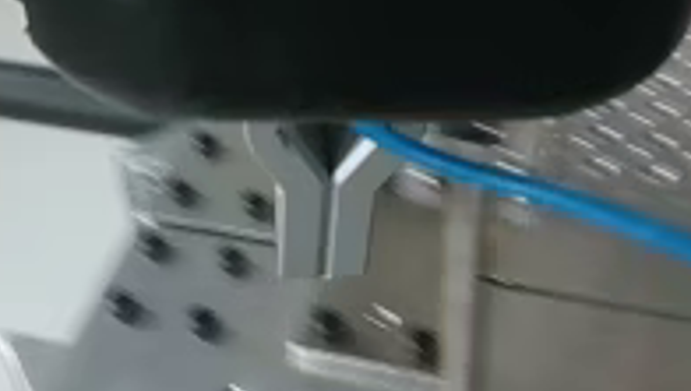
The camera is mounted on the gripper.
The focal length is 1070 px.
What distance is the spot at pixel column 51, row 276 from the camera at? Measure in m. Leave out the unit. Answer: 1.368
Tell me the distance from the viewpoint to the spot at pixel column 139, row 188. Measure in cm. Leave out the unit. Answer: 41.4
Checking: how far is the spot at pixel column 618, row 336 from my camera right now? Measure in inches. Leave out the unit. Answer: 13.9
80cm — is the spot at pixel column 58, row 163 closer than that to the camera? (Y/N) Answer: N
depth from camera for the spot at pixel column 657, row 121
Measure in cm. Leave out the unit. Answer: 43.9
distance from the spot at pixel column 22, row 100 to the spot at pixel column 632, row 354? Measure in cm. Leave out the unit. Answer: 31.4
